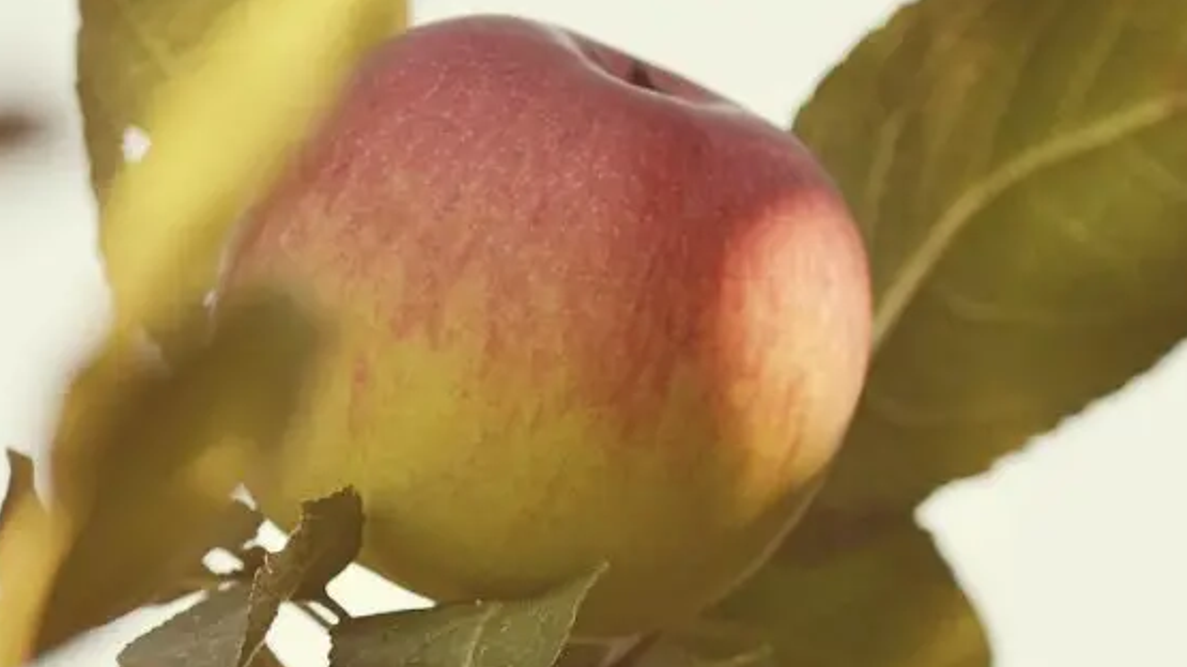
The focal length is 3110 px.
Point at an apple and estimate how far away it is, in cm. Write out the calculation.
Pixel: (561, 323)
Edges: (319, 127), (798, 516)
Apparent size = √((798 − 319)² + (516 − 127)²) = 617 px
True size ≈ 7.1 cm
Depth = focal length × true size ÷ apparent size = 3110 × 7.1 ÷ 617 = 35.8 cm
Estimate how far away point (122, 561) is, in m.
0.218
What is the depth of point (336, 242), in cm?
35.6
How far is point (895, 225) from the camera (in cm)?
41.0
